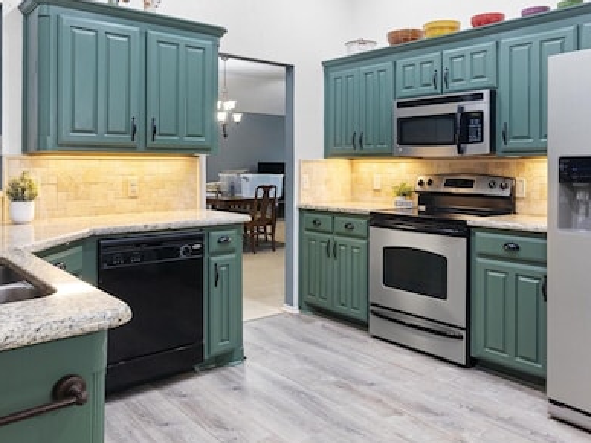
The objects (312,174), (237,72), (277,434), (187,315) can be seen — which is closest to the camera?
(277,434)

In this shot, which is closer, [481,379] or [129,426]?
[129,426]

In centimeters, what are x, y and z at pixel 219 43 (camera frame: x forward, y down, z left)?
(358, -126, 54)

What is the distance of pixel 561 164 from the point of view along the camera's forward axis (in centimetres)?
264

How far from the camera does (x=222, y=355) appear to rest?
11.1 feet

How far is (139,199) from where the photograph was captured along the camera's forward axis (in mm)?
3642

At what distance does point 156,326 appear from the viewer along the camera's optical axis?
3021mm

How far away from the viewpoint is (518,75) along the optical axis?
330 cm

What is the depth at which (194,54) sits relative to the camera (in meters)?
3.41

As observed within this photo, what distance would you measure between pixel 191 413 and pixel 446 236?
6.07 ft

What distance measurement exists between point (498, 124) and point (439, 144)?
426mm

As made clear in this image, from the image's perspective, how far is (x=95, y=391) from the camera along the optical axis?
126 centimetres

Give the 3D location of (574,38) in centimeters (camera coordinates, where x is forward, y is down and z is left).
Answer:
(302, -107, -163)

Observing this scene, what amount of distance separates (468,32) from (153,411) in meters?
3.06

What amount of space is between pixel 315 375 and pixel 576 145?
1946 millimetres

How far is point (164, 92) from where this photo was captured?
3296 millimetres

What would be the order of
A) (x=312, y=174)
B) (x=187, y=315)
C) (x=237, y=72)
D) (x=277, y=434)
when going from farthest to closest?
(x=237, y=72)
(x=312, y=174)
(x=187, y=315)
(x=277, y=434)

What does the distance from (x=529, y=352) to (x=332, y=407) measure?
1.18 m

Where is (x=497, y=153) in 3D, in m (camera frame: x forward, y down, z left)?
(3.48, -0.46, -1.33)

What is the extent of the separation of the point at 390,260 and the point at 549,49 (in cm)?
170

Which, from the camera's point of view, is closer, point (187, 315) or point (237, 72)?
point (187, 315)

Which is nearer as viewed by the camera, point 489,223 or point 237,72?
point 489,223

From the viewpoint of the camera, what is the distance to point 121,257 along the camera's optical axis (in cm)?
283
